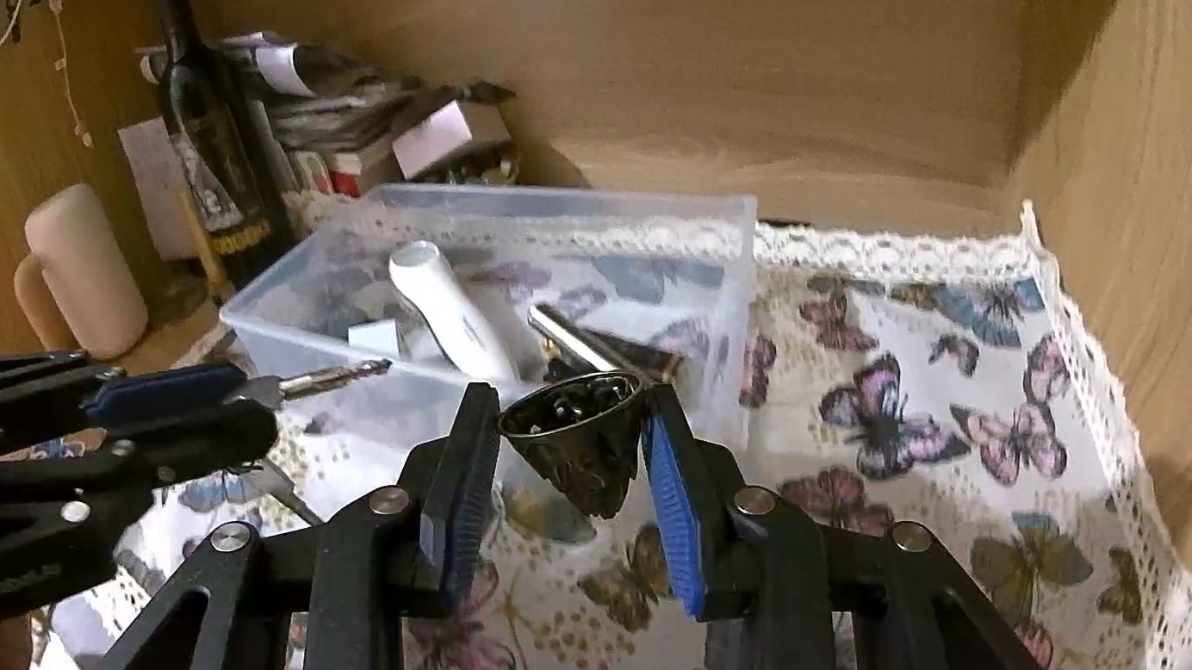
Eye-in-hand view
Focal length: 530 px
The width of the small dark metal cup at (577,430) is 0.030 m.
